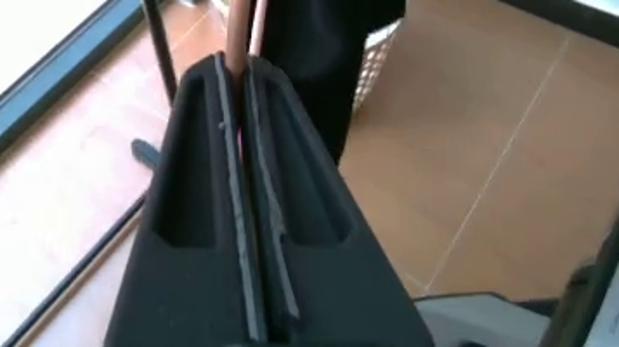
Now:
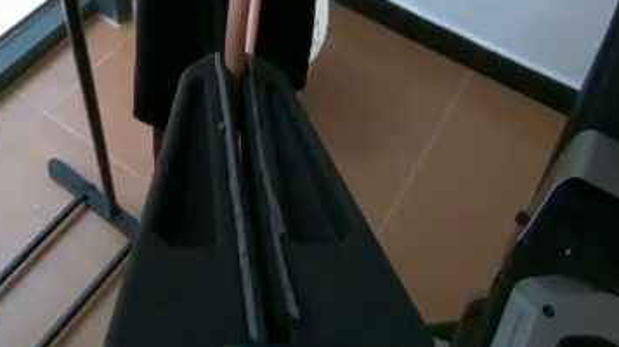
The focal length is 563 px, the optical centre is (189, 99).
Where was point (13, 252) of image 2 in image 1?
[103, 228]
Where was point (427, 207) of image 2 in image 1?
[525, 178]
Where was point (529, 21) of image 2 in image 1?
out of view
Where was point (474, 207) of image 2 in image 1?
[579, 177]
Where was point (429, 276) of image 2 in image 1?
[529, 250]
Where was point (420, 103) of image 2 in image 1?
[515, 69]
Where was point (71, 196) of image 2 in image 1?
[156, 174]
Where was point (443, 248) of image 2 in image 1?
[544, 221]
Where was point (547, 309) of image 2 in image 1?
out of view
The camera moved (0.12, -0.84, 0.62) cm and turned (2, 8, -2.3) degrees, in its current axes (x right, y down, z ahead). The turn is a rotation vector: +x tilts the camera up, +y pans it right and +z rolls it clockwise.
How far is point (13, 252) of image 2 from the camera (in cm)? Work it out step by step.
In image 1: (103, 228)
Lens distortion: small
Without the rotation = (103, 228) rotated by (-2, -8, 2.3) degrees = (13, 248)
Parallax in y = 248 - 252 = -4 px, too small to triangulate
Depth by eye ≈ 122.4 cm
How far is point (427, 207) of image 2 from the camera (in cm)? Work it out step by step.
In image 1: (525, 178)
Lens distortion: small
Without the rotation = (525, 178) rotated by (-2, -8, 2.3) degrees = (424, 203)
Parallax in y = 203 - 207 = -4 px, too small to triangulate
Depth by eye ≈ 131.2 cm
